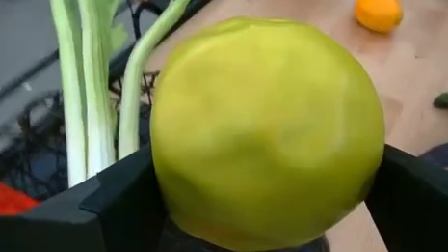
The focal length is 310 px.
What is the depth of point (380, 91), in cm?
42.5
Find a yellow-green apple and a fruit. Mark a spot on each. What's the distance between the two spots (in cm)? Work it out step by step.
Yellow-green apple: at (267, 132), depth: about 7.1 cm
Fruit: at (169, 160), depth: about 7.7 cm
Offset in the image plane: about 2.5 cm
Depth offset = 7.7 - 7.1 = 0.6 cm
Distance = sqrt(offset in the image plane^2 + depth offset^2) = sqrt(2.5^2 + 0.6^2) = 2.6 cm
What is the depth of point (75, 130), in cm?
27.6
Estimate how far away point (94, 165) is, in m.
0.27
